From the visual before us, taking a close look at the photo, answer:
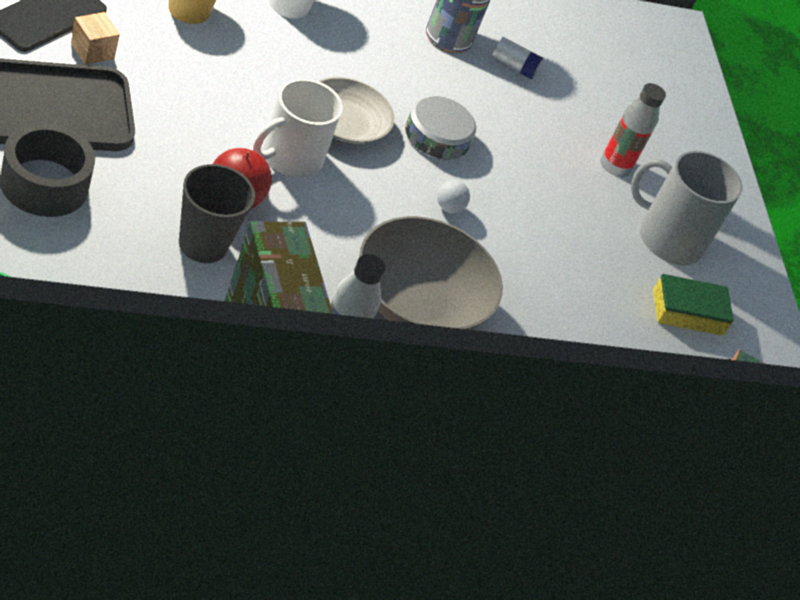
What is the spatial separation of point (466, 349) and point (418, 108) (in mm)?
916

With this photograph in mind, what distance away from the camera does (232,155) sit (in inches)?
75.46

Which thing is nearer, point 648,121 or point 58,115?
point 58,115

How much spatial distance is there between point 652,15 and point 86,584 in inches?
53.49

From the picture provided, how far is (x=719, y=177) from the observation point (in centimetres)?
209.9

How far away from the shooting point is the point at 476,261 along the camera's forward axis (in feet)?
6.43

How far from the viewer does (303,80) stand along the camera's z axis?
2.00 meters

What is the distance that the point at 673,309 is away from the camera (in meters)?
2.01

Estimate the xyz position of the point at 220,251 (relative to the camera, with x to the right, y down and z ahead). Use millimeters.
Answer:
(-197, -53, 1875)

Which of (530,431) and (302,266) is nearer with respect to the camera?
(530,431)

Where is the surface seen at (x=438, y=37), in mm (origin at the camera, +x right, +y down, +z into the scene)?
(51, -344, 2239)

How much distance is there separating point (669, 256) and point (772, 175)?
162.9cm

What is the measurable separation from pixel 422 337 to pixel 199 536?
28.9 centimetres

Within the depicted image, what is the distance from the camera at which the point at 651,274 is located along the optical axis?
2.08m

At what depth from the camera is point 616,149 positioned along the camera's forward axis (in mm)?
2161

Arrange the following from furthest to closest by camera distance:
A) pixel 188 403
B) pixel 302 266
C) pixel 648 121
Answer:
pixel 648 121 > pixel 302 266 > pixel 188 403

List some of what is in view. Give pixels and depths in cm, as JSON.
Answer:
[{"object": "cube", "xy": [95, 38], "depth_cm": 201.5}]

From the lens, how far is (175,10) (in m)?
2.13
